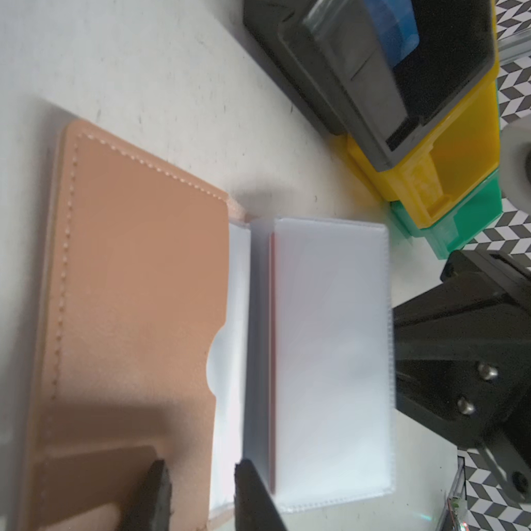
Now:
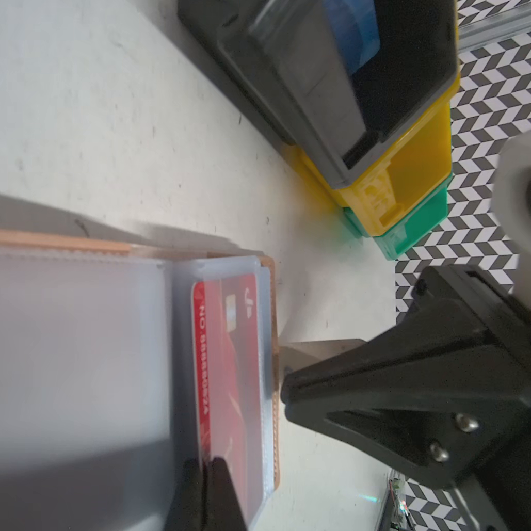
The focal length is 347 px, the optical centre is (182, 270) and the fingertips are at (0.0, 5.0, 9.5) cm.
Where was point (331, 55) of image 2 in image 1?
[373, 47]
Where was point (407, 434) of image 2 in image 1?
[436, 397]
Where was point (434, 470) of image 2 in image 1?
[462, 425]
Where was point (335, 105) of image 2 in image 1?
[377, 90]
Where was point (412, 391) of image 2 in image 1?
[435, 341]
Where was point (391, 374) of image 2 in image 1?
[418, 328]
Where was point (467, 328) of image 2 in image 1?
[488, 292]
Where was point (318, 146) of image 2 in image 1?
[361, 126]
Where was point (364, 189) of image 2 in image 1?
[408, 172]
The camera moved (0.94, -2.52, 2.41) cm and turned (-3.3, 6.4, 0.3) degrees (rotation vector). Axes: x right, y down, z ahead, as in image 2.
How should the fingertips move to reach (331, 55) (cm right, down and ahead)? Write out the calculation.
Same point in image 1: (373, 47)
Lens distortion: small, but non-square pixels can throw off triangulation
Estimated depth ≈ 11.6 cm
Right of the camera ≈ 5.0 cm
Down from the camera ≈ -6.8 cm
From the fingertips = (right, down, depth) − fingertips = (5.0, -6.8, 11.6) − (0.0, 5.0, 9.5) = (5.0, -11.8, 2.1) cm
Between the fingers? no
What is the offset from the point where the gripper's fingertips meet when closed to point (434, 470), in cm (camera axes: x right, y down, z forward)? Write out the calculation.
Same point in image 1: (462, 425)
Lens distortion: small
Corrected for the turn = (462, 425) rotated by (3.3, -6.4, -0.3) degrees = (399, 390)
Parallax in y = 390 − 470 = -80 px
Pixels from centre = 390 − 270 = 120 px
Depth = (focal length × move down − pixels from centre × move ahead) ÷ parallax = (347 × (-2.52) − 120 × 2.41) ÷ (-80) = (-874.44 − 289.2) ÷ (-80) = -1163.64 ÷ (-80) = 14.5 cm
Right of the camera ≈ 10.5 cm
Down from the camera ≈ 7.8 cm
From the fingertips = (right, down, depth) − fingertips = (10.5, 7.8, 14.5) − (0.0, 5.0, 9.5) = (10.5, 2.8, 5.0) cm
Between the fingers? no
